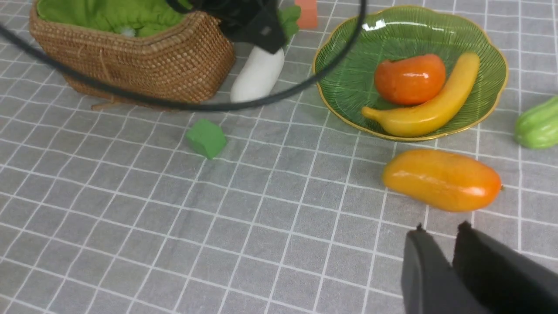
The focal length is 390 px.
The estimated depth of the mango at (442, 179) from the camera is 0.419 meters.
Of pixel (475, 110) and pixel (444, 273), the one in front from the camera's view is pixel (444, 273).
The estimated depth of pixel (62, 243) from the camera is 0.494 meters.
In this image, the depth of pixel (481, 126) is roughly 0.511 meters.
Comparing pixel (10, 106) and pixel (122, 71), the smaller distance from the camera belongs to pixel (122, 71).
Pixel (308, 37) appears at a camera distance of 0.653 meters.
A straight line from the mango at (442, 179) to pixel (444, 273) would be 0.355 meters long.
